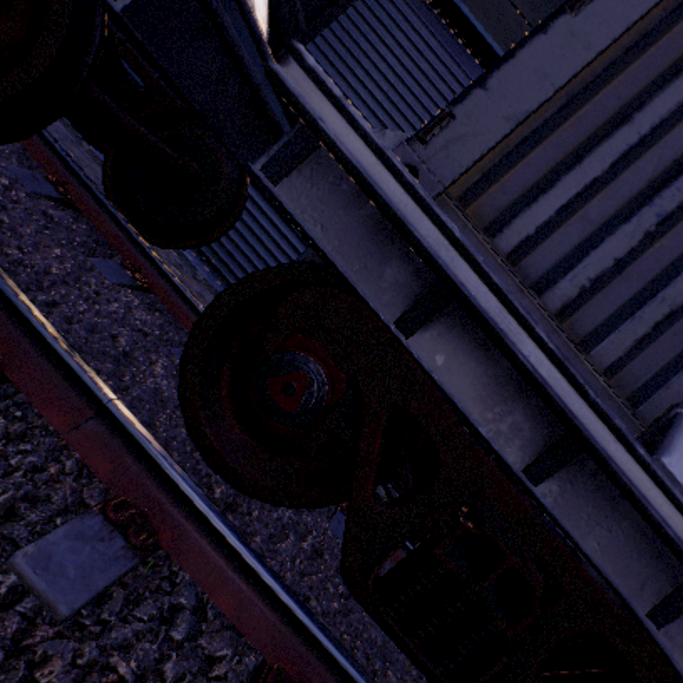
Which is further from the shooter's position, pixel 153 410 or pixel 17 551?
pixel 153 410

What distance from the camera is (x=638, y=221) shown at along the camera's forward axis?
1.89m

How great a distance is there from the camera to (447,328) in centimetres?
188

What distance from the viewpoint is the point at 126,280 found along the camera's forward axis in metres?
3.88

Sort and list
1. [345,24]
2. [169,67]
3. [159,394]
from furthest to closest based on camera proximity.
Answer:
[345,24] → [159,394] → [169,67]

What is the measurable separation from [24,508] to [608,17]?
8.17 ft

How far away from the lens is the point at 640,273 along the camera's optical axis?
6.27 feet

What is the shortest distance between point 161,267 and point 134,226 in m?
0.39

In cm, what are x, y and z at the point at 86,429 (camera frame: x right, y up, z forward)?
(-86, -31, 196)

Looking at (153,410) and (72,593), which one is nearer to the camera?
(72,593)

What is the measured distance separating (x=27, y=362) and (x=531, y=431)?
69.5 inches

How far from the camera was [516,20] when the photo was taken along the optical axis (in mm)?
6709

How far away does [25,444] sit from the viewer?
6.09ft

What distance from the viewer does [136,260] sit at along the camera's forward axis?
419 cm

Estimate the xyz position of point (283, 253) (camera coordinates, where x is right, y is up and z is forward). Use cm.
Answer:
(-70, 110, 727)

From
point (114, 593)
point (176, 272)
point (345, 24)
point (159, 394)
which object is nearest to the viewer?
point (114, 593)

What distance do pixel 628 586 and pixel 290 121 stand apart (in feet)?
7.01

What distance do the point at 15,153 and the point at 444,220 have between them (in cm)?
362

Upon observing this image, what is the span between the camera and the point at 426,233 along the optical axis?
1.78m

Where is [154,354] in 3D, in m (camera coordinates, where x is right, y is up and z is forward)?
(-1.08, -0.09, 3.36)

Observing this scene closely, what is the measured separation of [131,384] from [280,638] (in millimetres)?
1464

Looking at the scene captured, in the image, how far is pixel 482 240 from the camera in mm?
1954

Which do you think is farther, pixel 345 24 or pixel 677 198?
pixel 345 24
